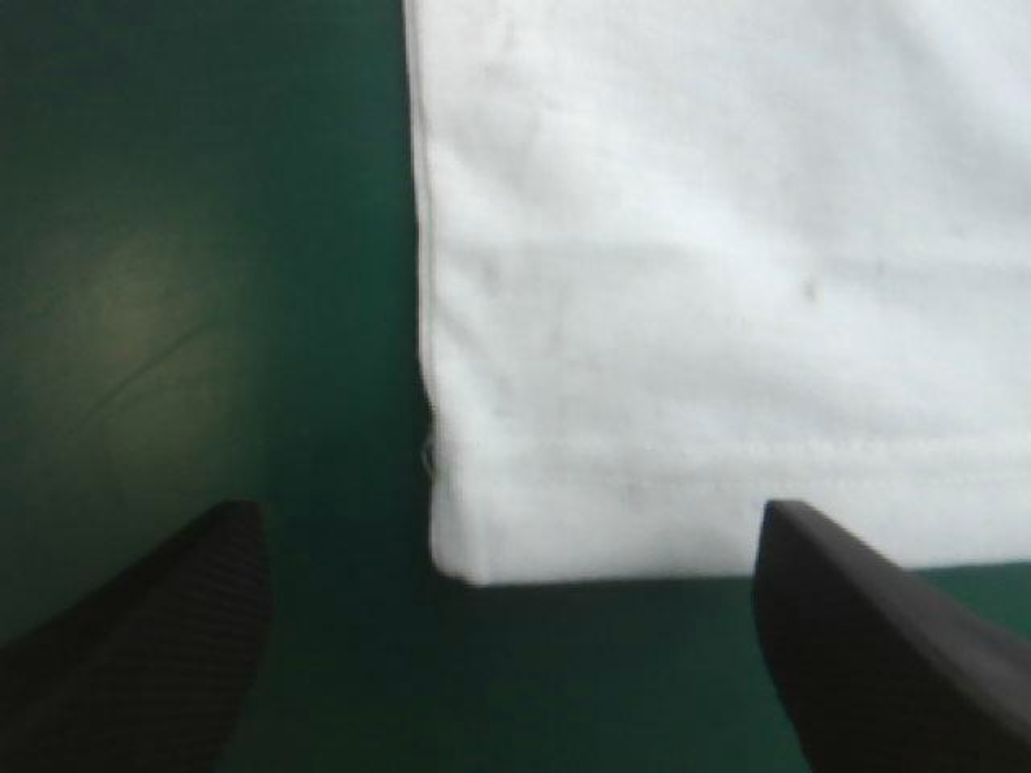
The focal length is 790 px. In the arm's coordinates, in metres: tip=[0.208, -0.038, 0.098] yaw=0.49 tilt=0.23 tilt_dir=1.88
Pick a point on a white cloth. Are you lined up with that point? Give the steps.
White cloth: at (638, 285)
Where the gripper would land: (511, 501)
Offset right in the picture ≈ 0.024 m
Offset up in the picture ≈ 0.038 m
Picture right, in the arm's axes = (cos(yaw), sin(yaw)) = (cos(0.49), sin(0.49)) = (0.882, 0.471)
Picture up, in the arm's axes = (-sin(yaw), cos(yaw)) = (-0.471, 0.882)
Move = offset right × picture right + offset up × picture up = 0.024 × (0.882, 0.471) + 0.038 × (-0.471, 0.882) = (0.003, 0.045) m
Target = tip + move = (0.208, -0.038) + (0.003, 0.045) = (0.211, 0.007) m
Length of the move = √(0.003² + 0.045²) = 0.045 m
Lined up (within 0.02 m)? 0.045 ≥ 0.02, so no
